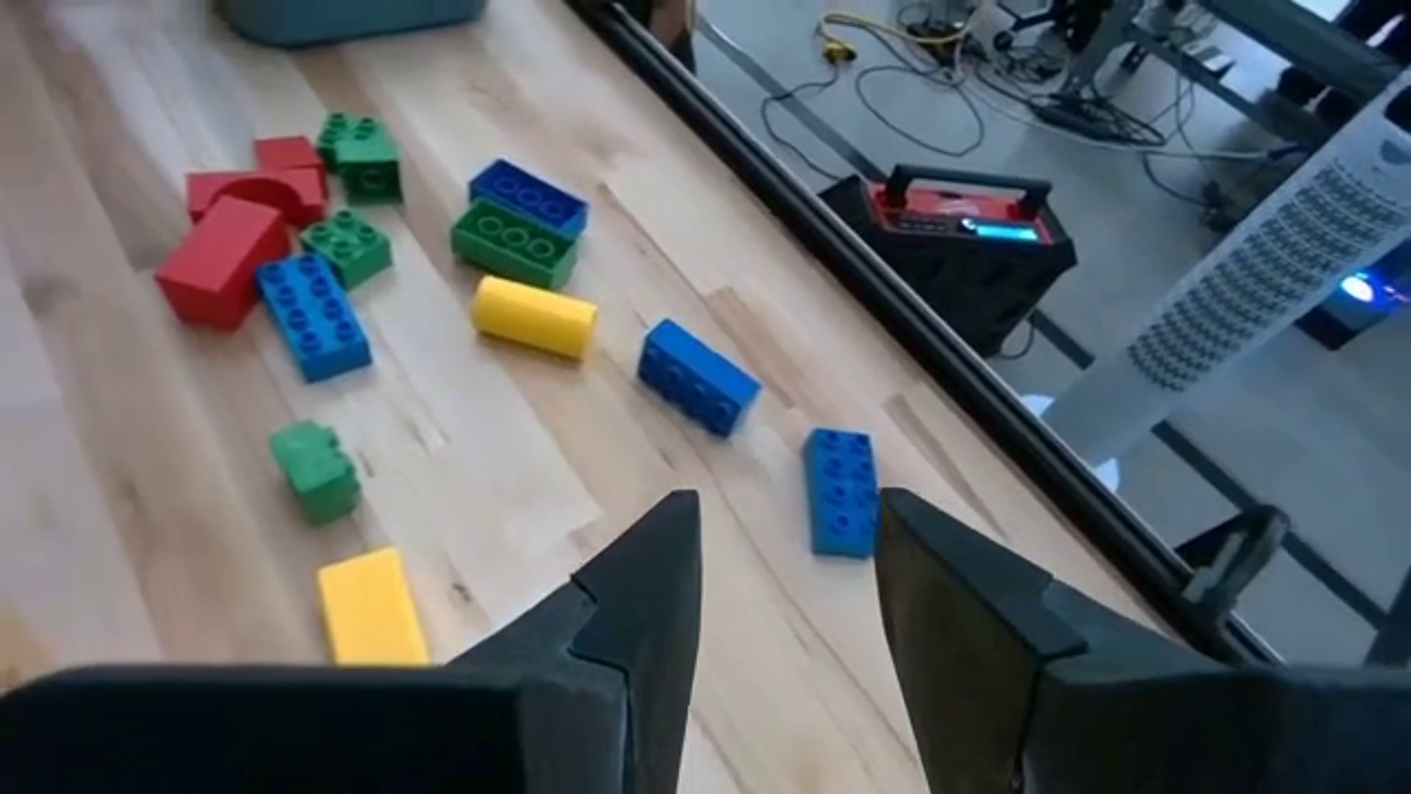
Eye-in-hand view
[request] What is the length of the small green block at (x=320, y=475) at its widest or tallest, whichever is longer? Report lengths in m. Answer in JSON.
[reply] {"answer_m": 0.04}
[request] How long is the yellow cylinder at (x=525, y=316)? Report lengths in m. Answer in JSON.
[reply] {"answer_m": 0.06}
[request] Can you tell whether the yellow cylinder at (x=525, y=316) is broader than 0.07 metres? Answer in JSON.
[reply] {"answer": false}
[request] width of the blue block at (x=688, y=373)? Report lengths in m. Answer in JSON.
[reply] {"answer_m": 0.04}
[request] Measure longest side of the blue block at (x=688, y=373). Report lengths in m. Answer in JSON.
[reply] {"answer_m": 0.06}
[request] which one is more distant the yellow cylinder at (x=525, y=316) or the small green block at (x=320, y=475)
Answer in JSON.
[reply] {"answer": "yellow cylinder"}
